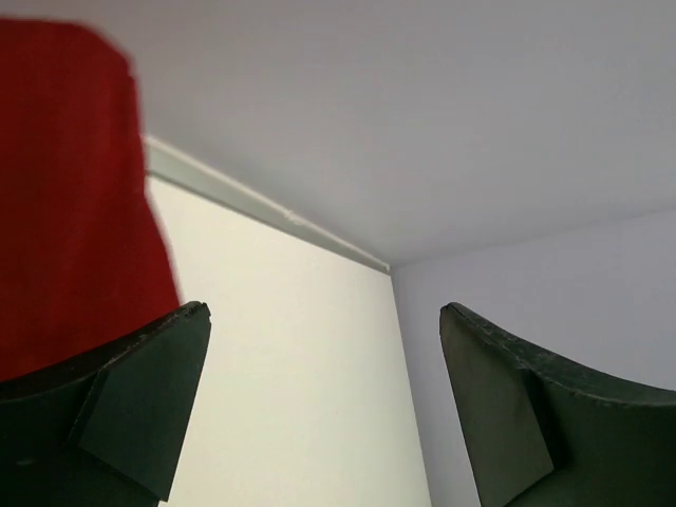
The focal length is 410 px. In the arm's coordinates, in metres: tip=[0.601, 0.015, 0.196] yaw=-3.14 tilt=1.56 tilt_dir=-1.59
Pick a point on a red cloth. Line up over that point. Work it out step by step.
Red cloth: at (86, 274)
Going straight down, the gripper lands at: (1, 381)
Offset right in the image ≈ -0.029 m, after correcting for the viewing angle (in raw pixels, the point is right of the landing spot)
Offset up in the image ≈ 0.024 m
Image right, in the arm's axes = (cos(yaw), sin(yaw)) = (cos(-3.14), sin(-3.14)) = (-1.000, -0.002)
Image up, in the arm's axes = (-sin(yaw), cos(yaw)) = (0.002, -1.000)
Move = offset right × image right + offset up × image up = -0.029 × (-1.000, -0.002) + 0.024 × (0.002, -1.000) = (0.029, -0.024) m
Goal = tip + move = (0.601, 0.015) + (0.029, -0.024) = (0.630, -0.009) m
Length of the move = √(0.029² + (-0.024)²) = 0.038 m
Lined up before moving (within 0.02 m)? 0.038 ≥ 0.02, so no
